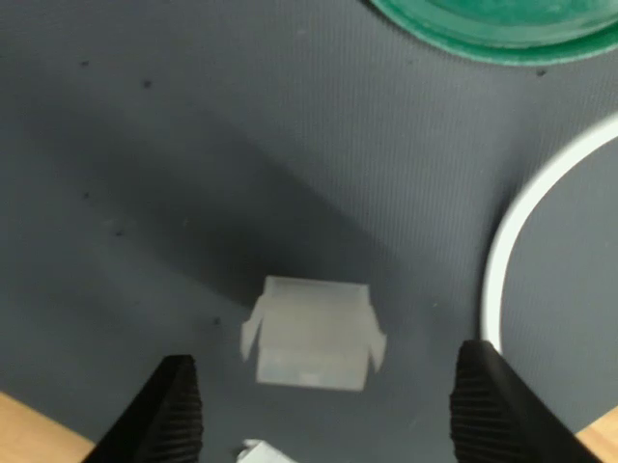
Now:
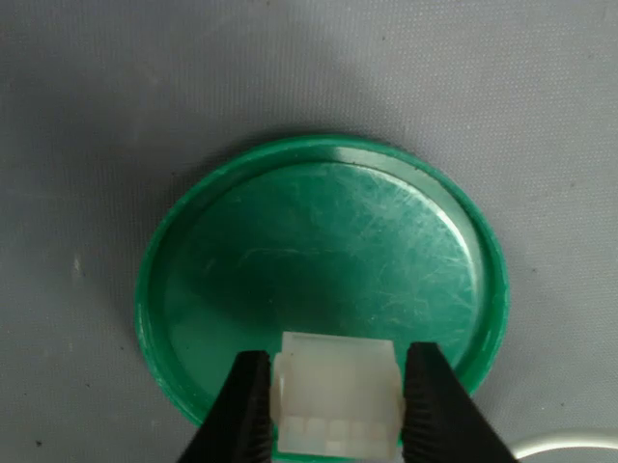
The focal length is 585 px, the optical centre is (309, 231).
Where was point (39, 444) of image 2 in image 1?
[143, 87]
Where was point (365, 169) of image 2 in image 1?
out of view
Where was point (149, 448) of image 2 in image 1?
[286, 81]
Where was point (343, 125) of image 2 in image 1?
out of view
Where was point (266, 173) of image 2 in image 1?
out of view
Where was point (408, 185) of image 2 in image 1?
out of view
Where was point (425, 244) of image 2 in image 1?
out of view
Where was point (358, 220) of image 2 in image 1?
out of view
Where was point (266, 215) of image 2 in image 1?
out of view
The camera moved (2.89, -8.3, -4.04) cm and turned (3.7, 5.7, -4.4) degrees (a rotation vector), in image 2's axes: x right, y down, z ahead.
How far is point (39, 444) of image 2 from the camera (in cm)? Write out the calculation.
In image 1: (143, 87)
Lens distortion: small
With the camera's turn undone = (143, 87) rotated by (-3.7, -5.7, 4.4) degrees = (92, 108)
Shift in y = 108 − 444 = -336 px
Pixels from centre = 108 − 231 = -123 px
Depth = (focal length × move down − pixels from centre × move ahead) / shift = (585 × (-8.3) − (-123) × (-4.04)) / (-336) = (-4855.5 − 496.92) / (-336) = -5352.42 / (-336) = 15.9 cm
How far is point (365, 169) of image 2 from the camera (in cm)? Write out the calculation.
In image 1: out of view, so can't triangulate
Depth by eye ≈ 12.8 cm
